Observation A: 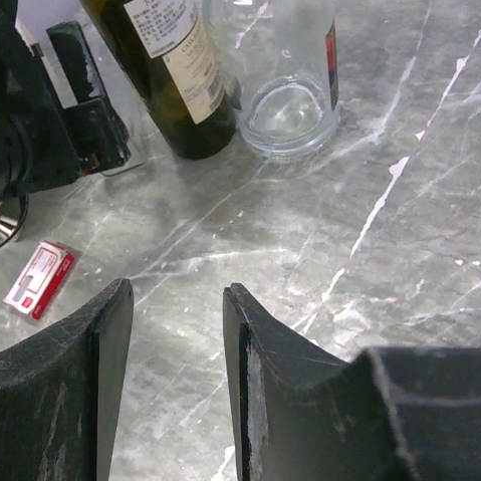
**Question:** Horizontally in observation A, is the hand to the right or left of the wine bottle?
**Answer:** Right

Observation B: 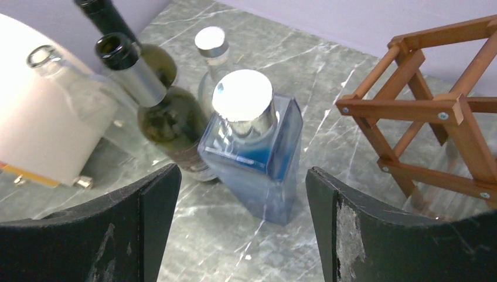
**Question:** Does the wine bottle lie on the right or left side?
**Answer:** Left

